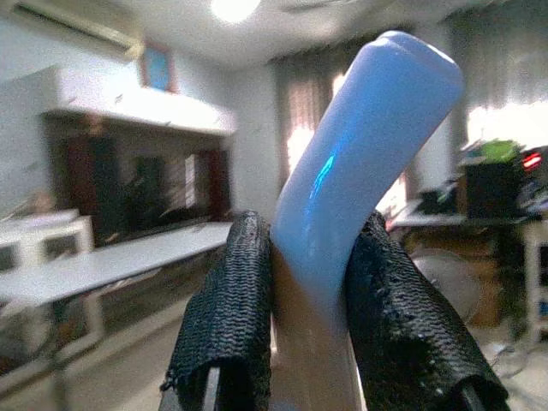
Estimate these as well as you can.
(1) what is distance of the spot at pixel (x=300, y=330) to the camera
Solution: 3.2 in
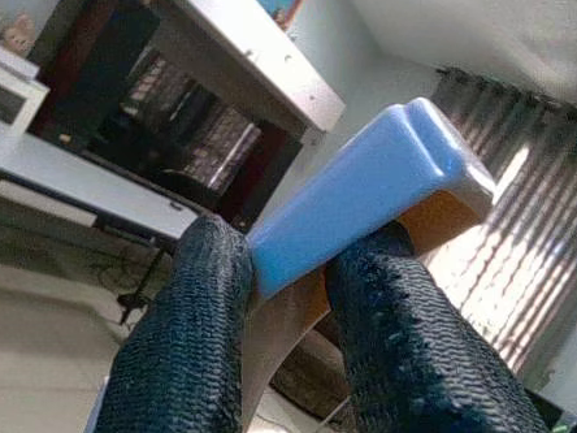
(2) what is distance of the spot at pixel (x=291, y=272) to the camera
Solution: 3.7 in
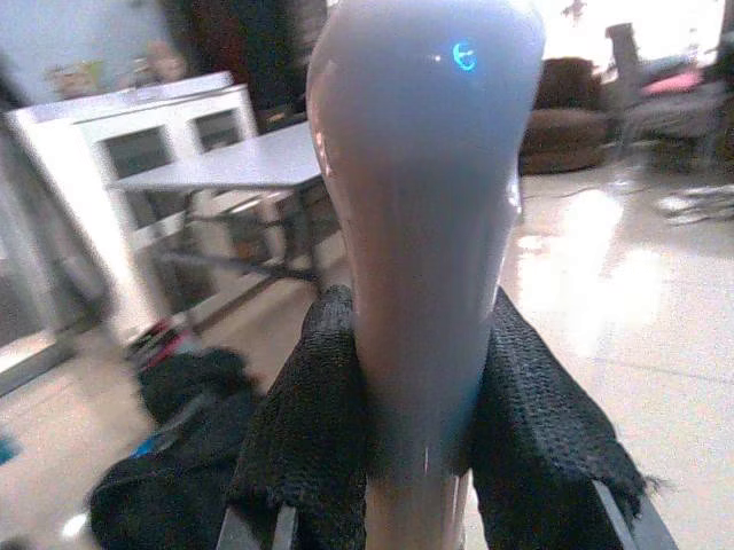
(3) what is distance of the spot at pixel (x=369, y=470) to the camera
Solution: 3.0 in
